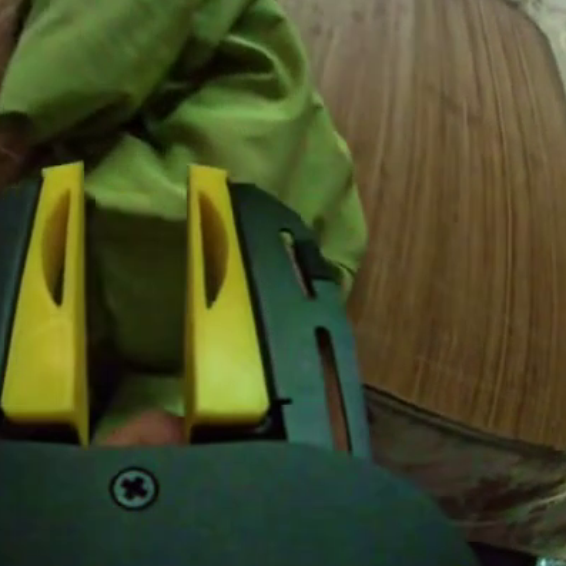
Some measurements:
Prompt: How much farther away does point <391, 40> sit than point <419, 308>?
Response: About 9.0 cm further away.

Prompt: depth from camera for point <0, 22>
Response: Approximately 23.8 cm.

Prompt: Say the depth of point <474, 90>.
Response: Roughly 45.5 cm from the viewpoint.

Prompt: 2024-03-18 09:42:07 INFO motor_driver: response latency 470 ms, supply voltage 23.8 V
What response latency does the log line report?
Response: The reported response latency is 470 ms.

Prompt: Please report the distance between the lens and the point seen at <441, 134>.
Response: That's 40.1 cm.

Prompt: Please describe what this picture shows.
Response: The picture shows a dark gripper with two yellow jaws positioned in front of crumpled green fabric, beside a brown surface with a streaked, wood-like pattern.

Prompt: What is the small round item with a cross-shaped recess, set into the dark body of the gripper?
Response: It is a cross-head screw.

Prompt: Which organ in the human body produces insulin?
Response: The pancreas produces insulin.

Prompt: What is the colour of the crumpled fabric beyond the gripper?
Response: Green.

